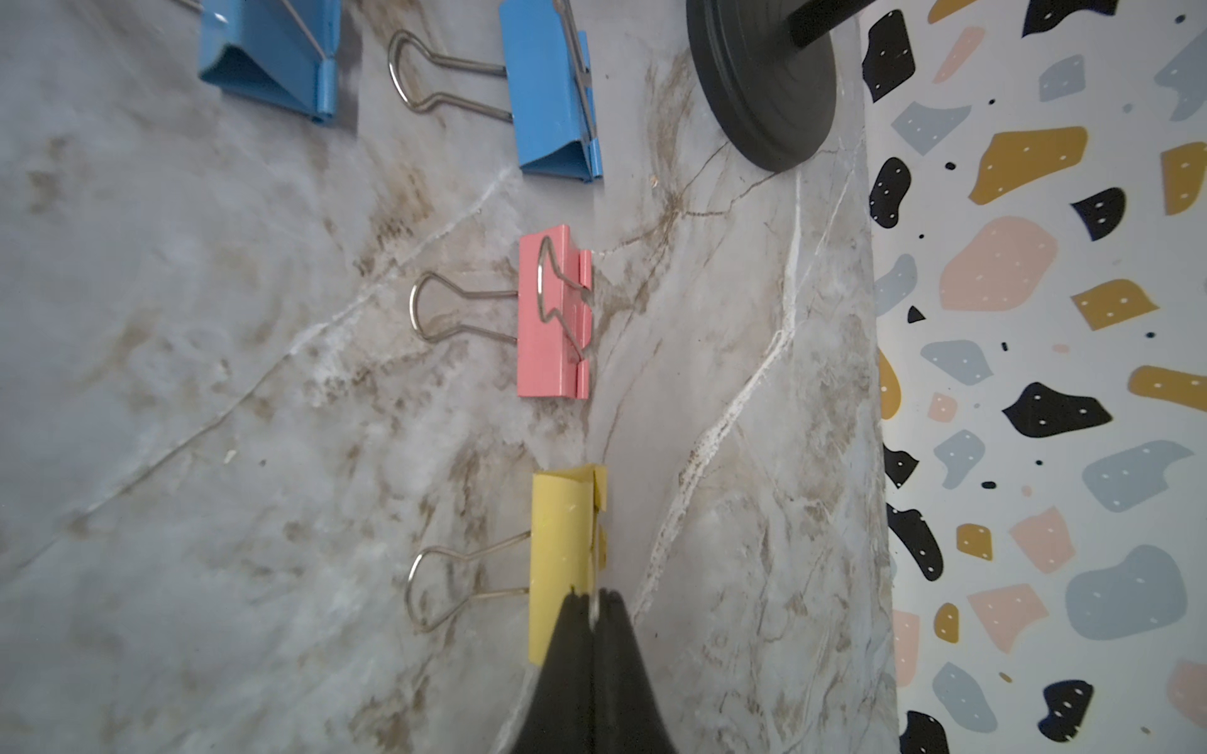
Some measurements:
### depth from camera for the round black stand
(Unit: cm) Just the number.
20.4

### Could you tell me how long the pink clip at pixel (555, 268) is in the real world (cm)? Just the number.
5.0

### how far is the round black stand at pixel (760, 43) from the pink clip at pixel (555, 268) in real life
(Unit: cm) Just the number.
16.6

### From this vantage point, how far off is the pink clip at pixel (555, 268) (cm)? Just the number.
13.3

